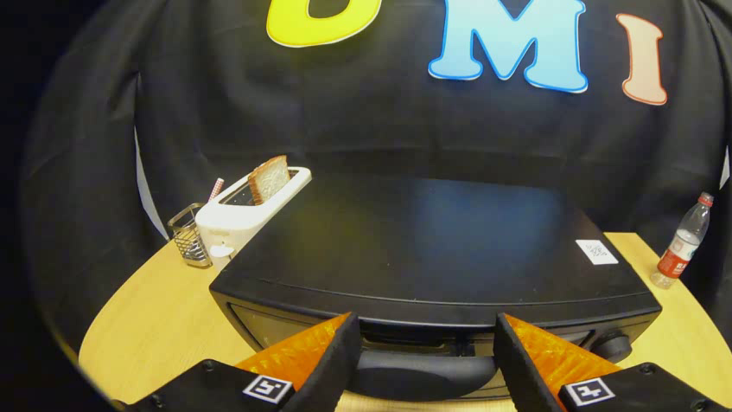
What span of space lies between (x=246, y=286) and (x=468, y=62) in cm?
56.1

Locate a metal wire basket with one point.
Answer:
(189,237)

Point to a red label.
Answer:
(683, 242)

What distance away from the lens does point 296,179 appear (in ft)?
1.38

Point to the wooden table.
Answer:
(152, 322)

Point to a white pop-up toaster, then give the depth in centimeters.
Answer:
[249,211], 32.4 centimeters

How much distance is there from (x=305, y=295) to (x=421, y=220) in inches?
5.15

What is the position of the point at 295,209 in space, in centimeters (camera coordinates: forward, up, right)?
(27.4, -0.3, -7.2)

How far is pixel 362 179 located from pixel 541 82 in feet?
1.47

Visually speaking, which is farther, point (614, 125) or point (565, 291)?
point (614, 125)

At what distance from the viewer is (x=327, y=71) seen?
1.735 feet

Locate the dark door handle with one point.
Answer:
[416,373]

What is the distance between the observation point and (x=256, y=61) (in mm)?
544

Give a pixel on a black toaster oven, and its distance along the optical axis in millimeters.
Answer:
[429, 253], 196 millimeters

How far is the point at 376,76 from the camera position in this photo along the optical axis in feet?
1.69

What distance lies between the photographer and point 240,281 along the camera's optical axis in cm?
17.2

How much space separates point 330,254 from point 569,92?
1.963ft

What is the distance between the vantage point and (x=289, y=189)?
38.5cm

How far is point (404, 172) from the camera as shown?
0.59 metres

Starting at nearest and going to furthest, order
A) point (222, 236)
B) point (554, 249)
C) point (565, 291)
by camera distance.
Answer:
point (565, 291)
point (554, 249)
point (222, 236)

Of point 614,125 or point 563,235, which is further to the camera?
point 614,125

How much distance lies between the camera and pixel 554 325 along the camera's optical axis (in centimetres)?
11.6

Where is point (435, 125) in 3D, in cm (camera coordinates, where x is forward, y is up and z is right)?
(53.5, 18.8, 13.5)
